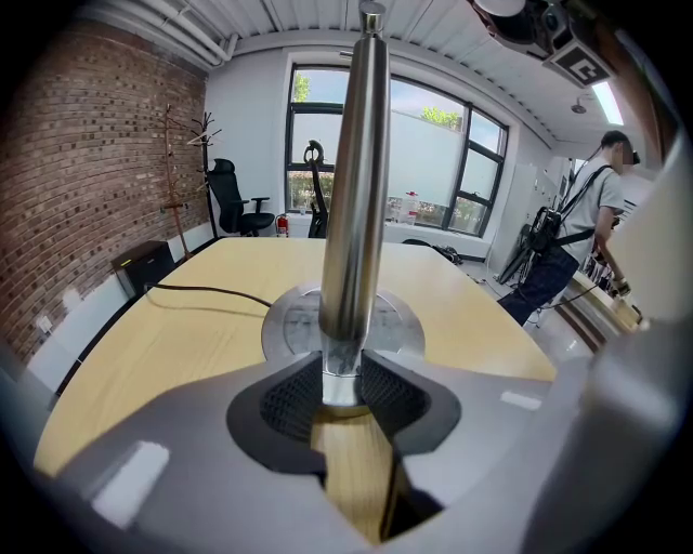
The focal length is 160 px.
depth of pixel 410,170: 2.1 m.
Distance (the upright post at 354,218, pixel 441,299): 0.2 m.
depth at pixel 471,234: 2.6 m.
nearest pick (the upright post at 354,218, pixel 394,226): The upright post at 354,218.
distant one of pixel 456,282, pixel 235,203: Pixel 235,203.
